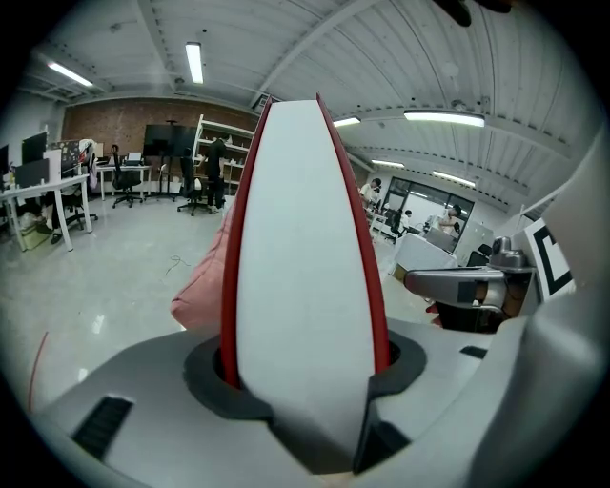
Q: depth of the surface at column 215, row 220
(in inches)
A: 89.8
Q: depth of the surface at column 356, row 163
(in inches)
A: 196.2
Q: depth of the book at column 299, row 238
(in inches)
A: 2.4
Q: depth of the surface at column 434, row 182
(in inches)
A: 154.5
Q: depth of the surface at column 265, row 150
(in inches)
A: 3.3
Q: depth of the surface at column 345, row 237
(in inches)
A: 2.4
